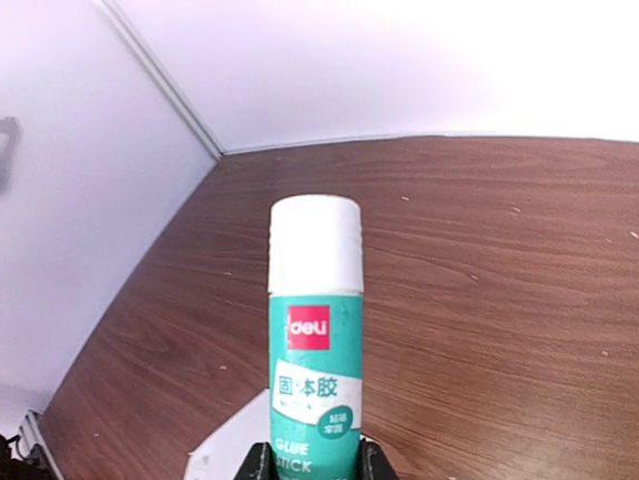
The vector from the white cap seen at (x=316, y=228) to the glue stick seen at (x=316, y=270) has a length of 1cm.
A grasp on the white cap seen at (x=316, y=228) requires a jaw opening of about 2cm.
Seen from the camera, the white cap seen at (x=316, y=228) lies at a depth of 9cm.
